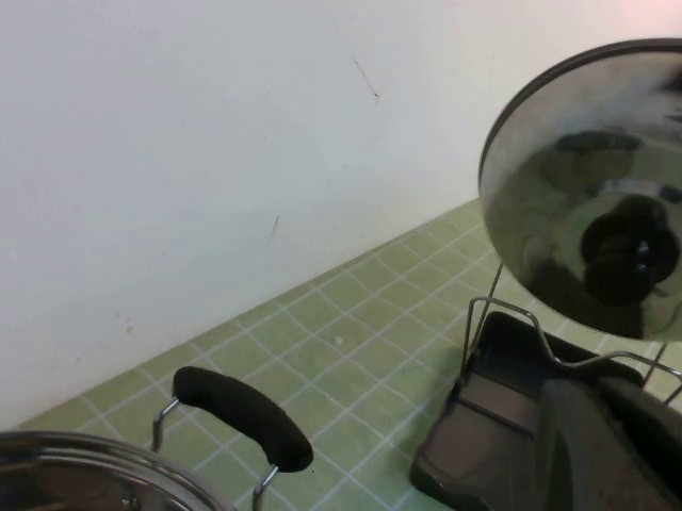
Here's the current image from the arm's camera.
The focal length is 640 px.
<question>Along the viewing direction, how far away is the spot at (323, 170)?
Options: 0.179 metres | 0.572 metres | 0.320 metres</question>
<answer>0.572 metres</answer>
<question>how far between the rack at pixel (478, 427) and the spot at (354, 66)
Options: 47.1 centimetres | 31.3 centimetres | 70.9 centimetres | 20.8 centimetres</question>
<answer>31.3 centimetres</answer>
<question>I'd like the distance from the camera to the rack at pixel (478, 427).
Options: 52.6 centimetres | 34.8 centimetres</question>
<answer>52.6 centimetres</answer>
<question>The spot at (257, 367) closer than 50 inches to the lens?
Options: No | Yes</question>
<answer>Yes</answer>
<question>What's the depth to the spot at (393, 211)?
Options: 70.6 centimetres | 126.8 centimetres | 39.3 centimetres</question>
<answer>70.6 centimetres</answer>
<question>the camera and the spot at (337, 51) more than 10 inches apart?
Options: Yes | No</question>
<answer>Yes</answer>
